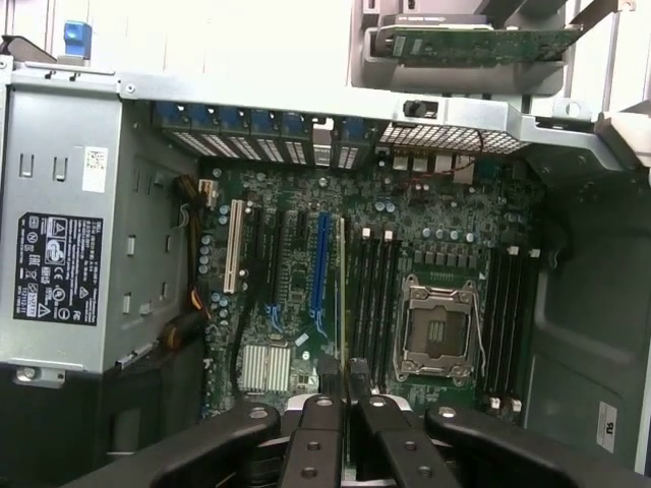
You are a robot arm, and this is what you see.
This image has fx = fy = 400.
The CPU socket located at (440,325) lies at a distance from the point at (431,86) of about 23.2 centimetres.
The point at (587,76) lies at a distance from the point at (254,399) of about 45.5 centimetres.
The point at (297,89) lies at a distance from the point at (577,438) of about 32.7 centimetres.
